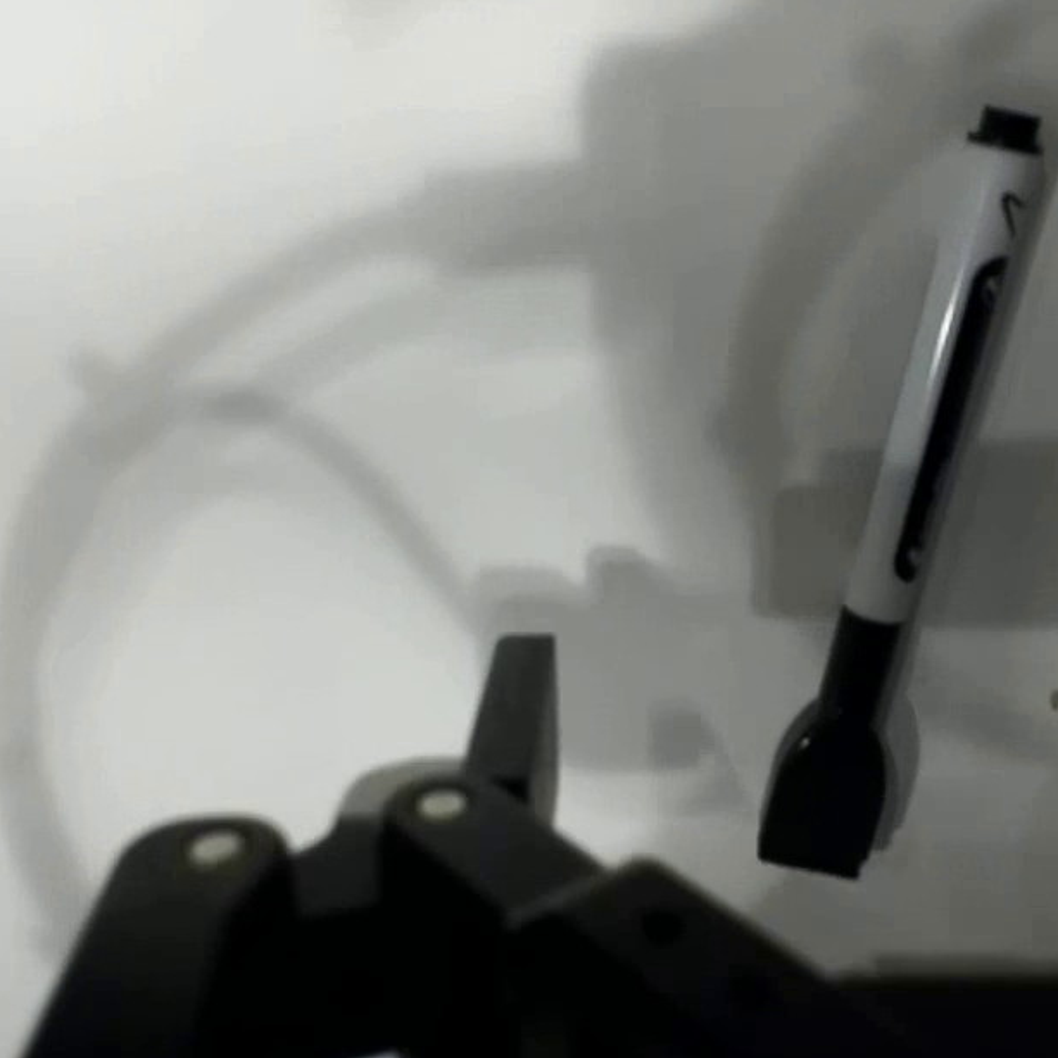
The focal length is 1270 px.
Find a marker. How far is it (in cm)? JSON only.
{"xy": [825, 808], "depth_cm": 20.5}
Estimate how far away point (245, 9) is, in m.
0.179
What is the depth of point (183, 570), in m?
0.209
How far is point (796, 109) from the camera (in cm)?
17.9
